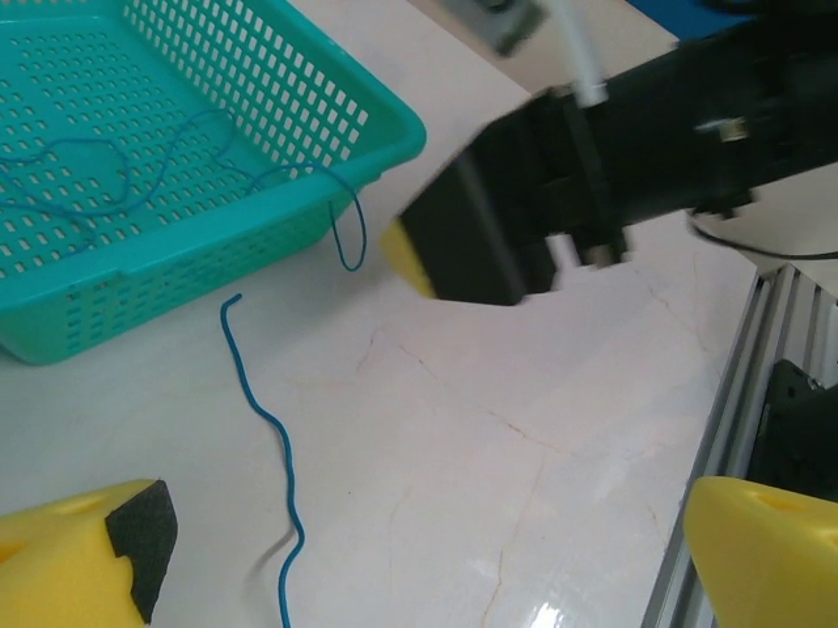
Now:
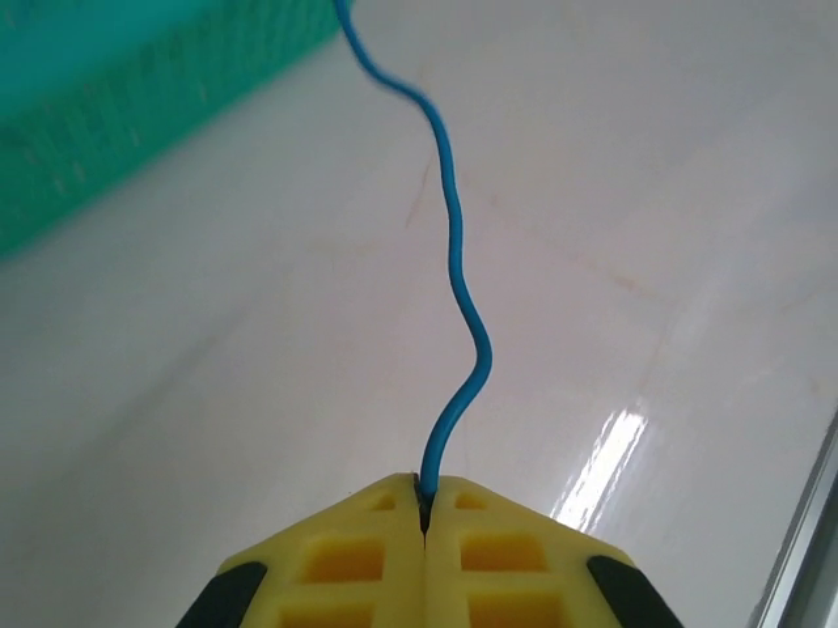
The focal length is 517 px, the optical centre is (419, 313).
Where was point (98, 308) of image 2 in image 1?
[122, 404]
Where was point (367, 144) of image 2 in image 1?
[337, 312]
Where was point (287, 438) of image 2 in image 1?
[254, 520]
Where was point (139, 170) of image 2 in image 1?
[170, 310]
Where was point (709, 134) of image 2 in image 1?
[576, 332]
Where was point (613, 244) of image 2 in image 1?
[509, 400]
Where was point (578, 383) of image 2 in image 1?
[481, 500]
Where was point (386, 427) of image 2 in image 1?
[333, 519]
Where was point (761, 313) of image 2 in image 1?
[616, 460]
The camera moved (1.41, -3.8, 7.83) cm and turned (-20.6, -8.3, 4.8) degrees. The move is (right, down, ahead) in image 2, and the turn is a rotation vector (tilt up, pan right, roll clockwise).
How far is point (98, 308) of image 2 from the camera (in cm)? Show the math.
Match in image 1: (122, 404)
Lens distortion: small
With the camera's turn undone = (122, 404) rotated by (20.6, 8.3, -4.8) degrees = (217, 236)
Parallax in x = 217 − 98 = 119 px
Pixels from centre = 217 − 419 = -202 px
Depth = (focal length × move right − pixels from centre × move ahead) ÷ parallax = (517 × 1.41 − (-202) × 7.83) ÷ 119 = (728.97 − (-1581.66)) ÷ 119 = 2310.63 ÷ 119 = 19.4 cm
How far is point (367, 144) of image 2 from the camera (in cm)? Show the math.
Match in image 1: (337, 312)
Lens distortion: small
With the camera's turn undone = (337, 312) rotated by (20.6, 8.3, -4.8) degrees = (402, 123)
Parallax in x = 402 − 367 = 35 px
Pixels from centre = 402 − 419 = -17 px
Depth = (focal length × move right − pixels from centre × move ahead) ÷ parallax = (517 × 1.41 − (-17) × 7.83) ÷ 35 = (728.97 − (-133.11)) ÷ 35 = 862.08 ÷ 35 = 24.6 cm
